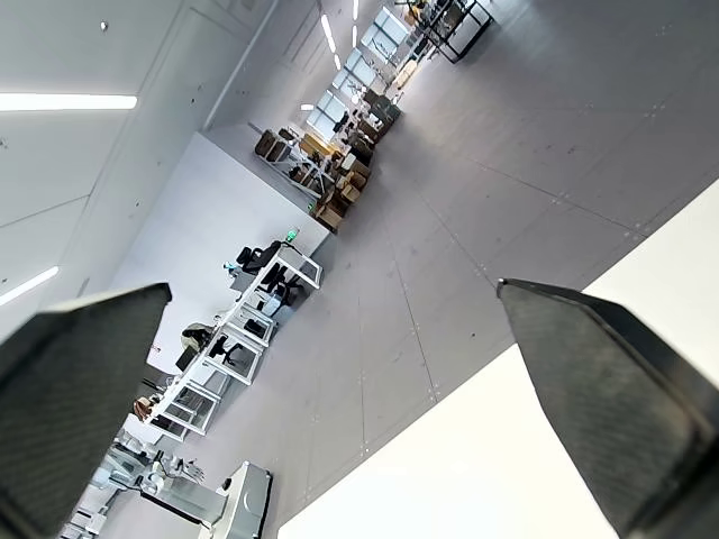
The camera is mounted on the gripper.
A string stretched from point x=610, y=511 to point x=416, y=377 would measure 59.4 inches.
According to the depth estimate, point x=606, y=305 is 2.6 inches from the camera.
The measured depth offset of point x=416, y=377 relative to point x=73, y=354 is 56.8 inches.
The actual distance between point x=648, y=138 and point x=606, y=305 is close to 65.2 inches.
